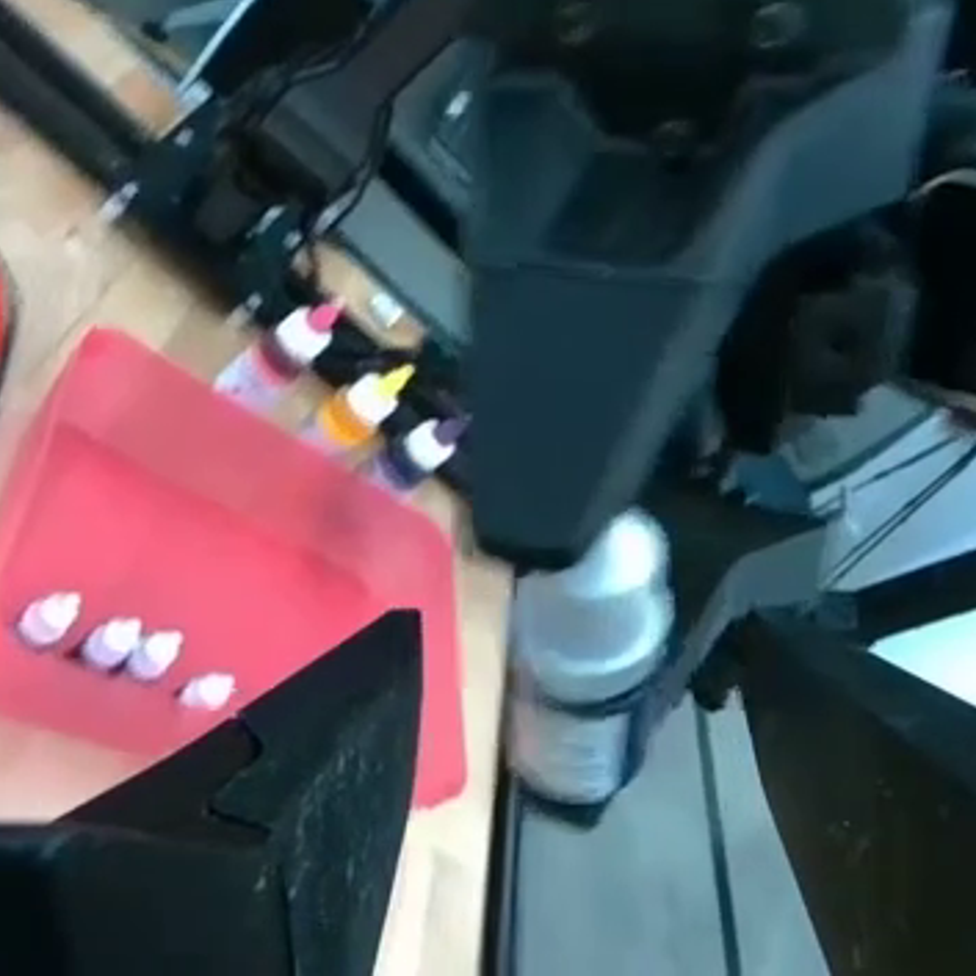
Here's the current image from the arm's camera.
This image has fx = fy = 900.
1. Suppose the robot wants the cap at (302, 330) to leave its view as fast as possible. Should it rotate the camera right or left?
Right.
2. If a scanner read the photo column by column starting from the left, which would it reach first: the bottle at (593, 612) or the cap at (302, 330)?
The cap.
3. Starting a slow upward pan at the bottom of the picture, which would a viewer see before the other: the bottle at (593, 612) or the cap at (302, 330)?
The bottle.
